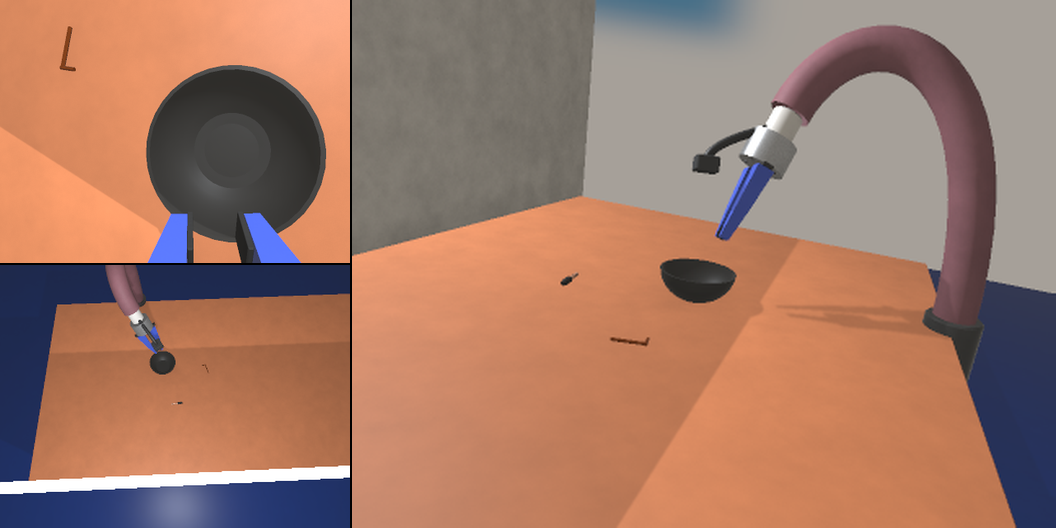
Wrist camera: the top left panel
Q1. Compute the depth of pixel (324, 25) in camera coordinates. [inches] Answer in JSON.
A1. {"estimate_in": 6.6}

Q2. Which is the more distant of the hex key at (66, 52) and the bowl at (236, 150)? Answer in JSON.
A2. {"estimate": "hex key"}

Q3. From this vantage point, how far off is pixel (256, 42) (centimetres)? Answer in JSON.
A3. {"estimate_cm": 18.5}

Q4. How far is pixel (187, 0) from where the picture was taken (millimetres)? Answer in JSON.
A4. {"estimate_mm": 207}

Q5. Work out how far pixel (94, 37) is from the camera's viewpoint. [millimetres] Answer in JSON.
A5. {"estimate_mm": 239}

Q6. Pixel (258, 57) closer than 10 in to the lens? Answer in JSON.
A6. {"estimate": true}

